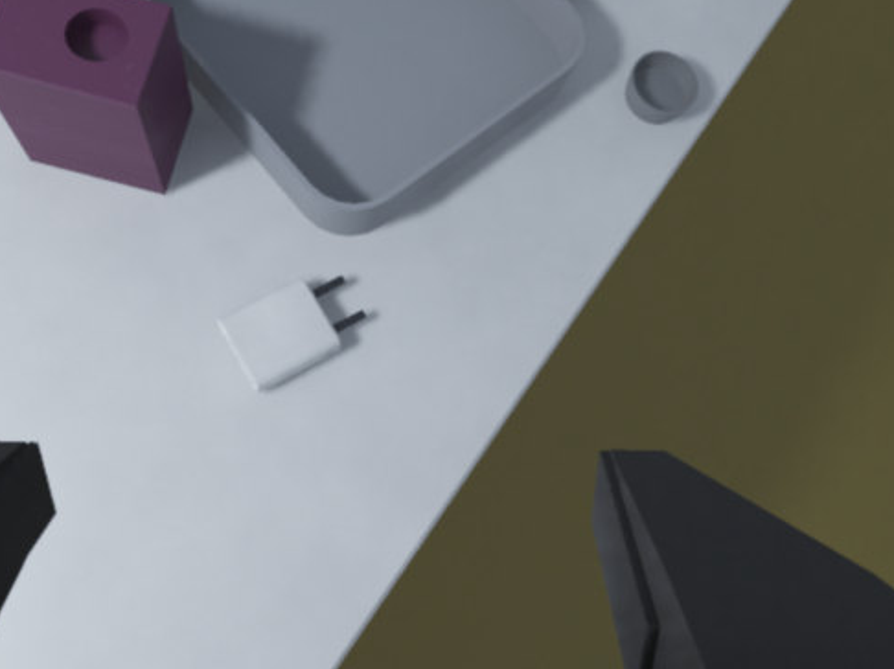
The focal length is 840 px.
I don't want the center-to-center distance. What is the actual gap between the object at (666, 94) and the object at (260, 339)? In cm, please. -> 18.0
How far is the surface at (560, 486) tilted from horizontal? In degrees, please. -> 0
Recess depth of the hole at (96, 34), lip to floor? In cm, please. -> 1.0
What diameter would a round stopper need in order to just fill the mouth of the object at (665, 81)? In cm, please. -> 3.5
